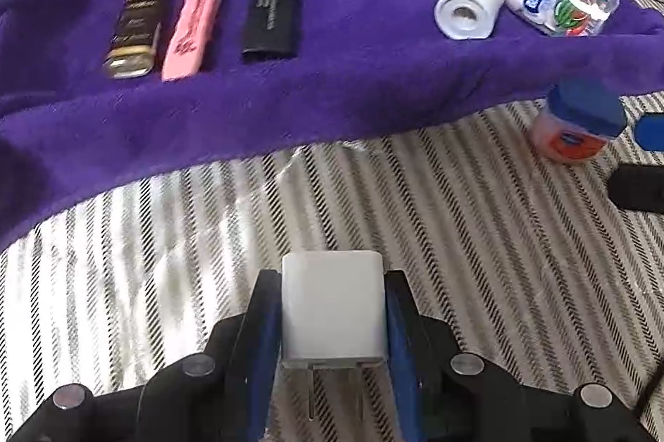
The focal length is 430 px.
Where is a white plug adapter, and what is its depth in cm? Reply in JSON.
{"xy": [332, 311], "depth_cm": 10.2}
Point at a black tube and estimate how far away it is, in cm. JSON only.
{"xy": [272, 6], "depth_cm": 18.5}
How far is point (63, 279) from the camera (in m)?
0.13
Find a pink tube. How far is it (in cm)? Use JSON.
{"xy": [191, 27], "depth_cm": 17.4}
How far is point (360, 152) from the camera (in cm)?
16.5
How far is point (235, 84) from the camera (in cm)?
13.3
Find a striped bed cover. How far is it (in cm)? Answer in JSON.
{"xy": [408, 219], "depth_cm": 15.1}
